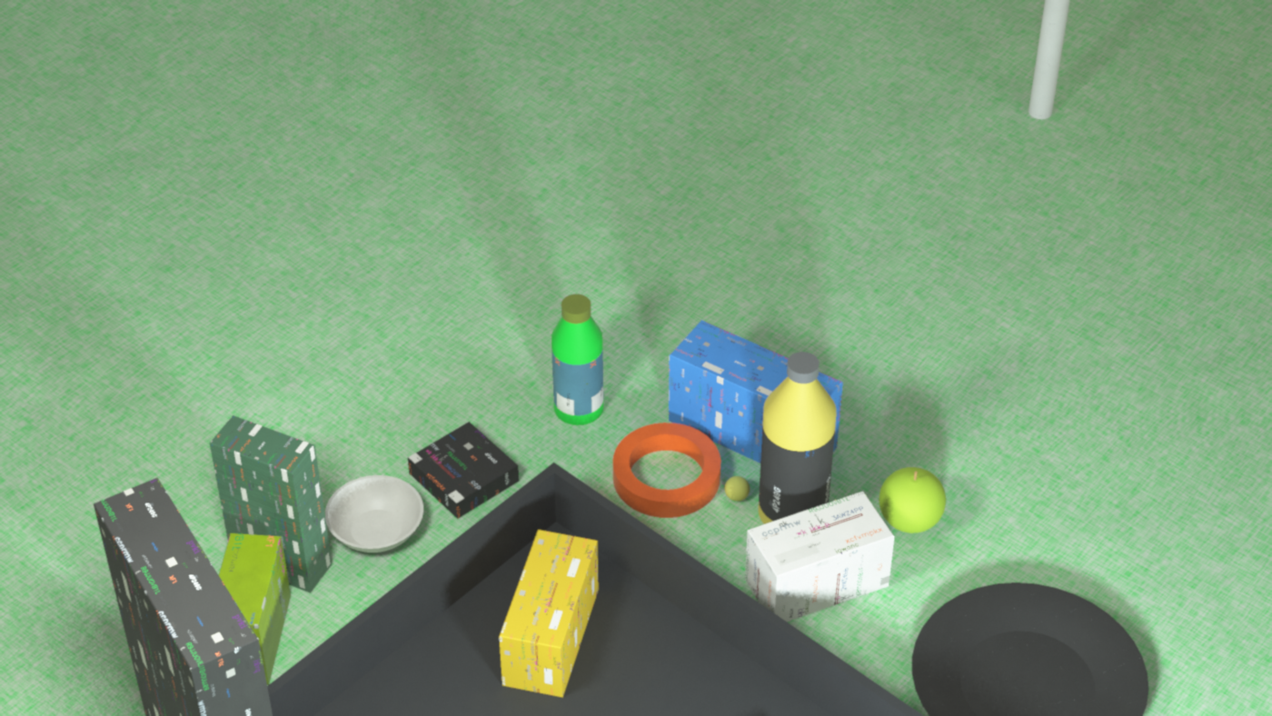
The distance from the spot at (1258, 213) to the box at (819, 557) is eighty centimetres.
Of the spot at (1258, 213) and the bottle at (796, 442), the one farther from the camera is the spot at (1258, 213).
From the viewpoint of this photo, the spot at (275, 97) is two hundred eighty centimetres away.
